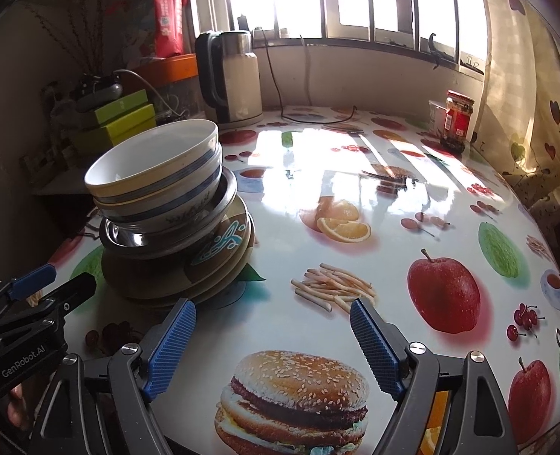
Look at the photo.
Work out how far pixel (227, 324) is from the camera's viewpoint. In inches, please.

6.3 in

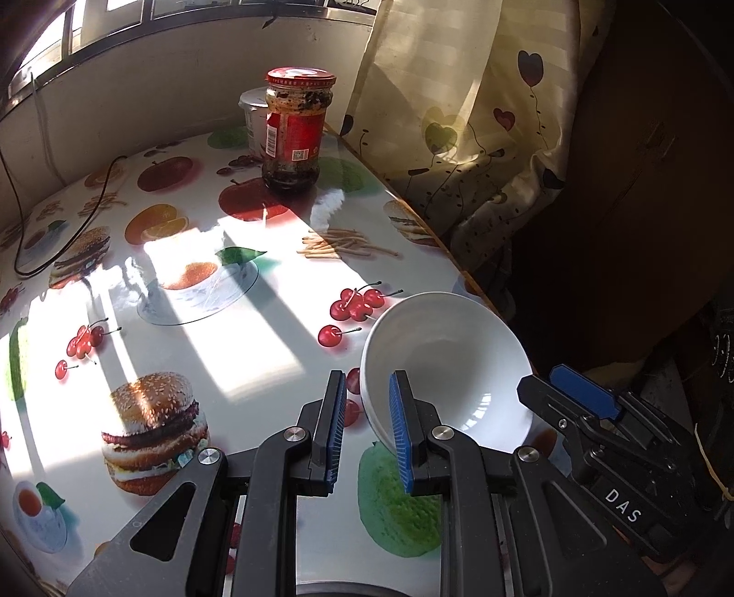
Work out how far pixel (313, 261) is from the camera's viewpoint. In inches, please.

9.5 in

